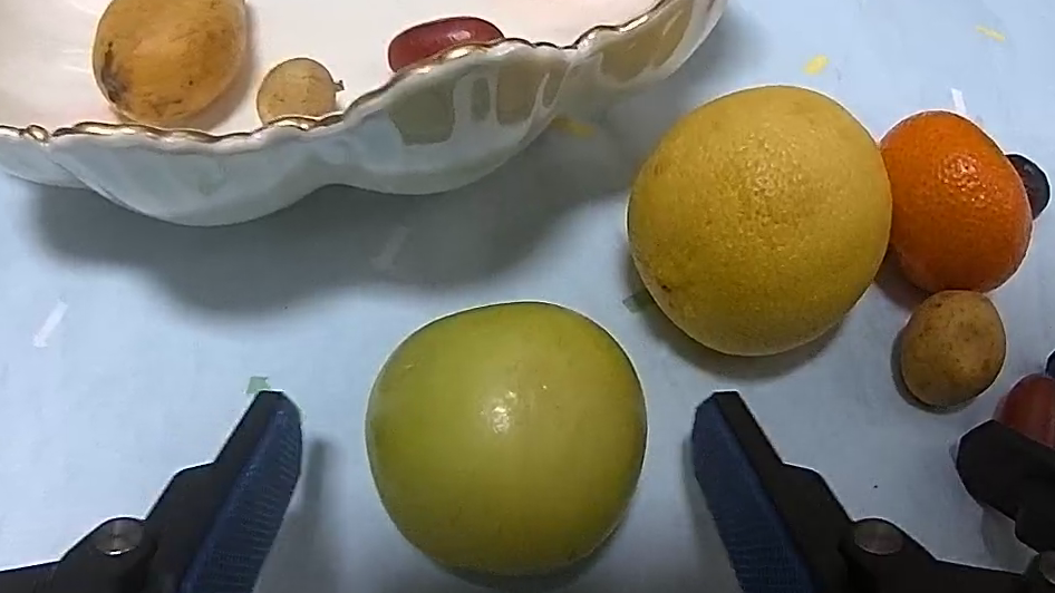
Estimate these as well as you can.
would the green apple seen at (506, 419) be more than 7 centimeters across
(Y/N)

N

How far away does the brown fruit seen at (172, 37) sit from the point where this was shot (cm)? Just the number.

16.3

Give the 3D distance separating the green apple seen at (506, 419) and the brown fruit seen at (172, 37). [cm] Just the number.

13.5

Depth of the green apple seen at (506, 419) from the viewer (cm)? Just the number.

9.5

